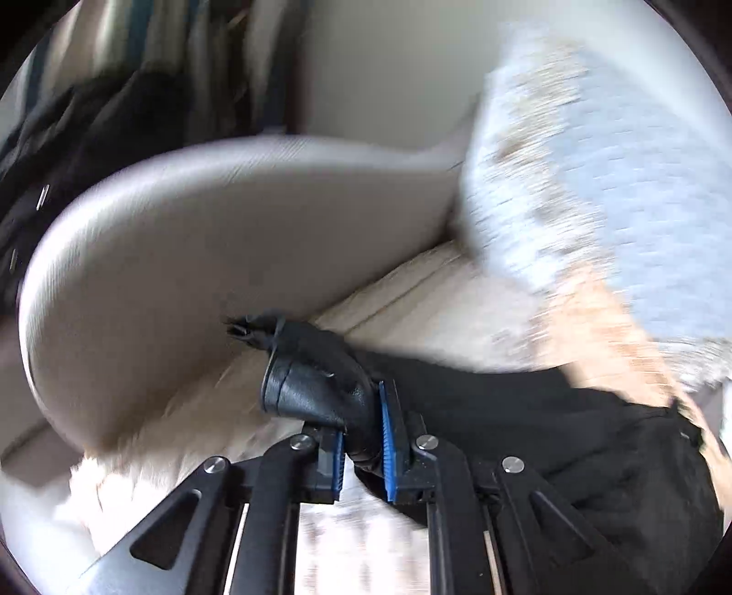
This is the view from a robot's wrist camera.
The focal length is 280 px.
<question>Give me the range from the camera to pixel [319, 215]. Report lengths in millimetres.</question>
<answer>Roughly 206 millimetres.</answer>
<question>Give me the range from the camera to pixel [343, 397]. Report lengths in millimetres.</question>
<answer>Roughly 96 millimetres.</answer>
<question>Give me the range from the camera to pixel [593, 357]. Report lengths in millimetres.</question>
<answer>Roughly 272 millimetres.</answer>
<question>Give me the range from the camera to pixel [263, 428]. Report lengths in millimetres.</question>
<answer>Roughly 155 millimetres.</answer>
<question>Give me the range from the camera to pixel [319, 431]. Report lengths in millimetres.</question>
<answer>Roughly 87 millimetres.</answer>
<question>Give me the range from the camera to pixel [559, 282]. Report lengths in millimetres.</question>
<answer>Roughly 319 millimetres.</answer>
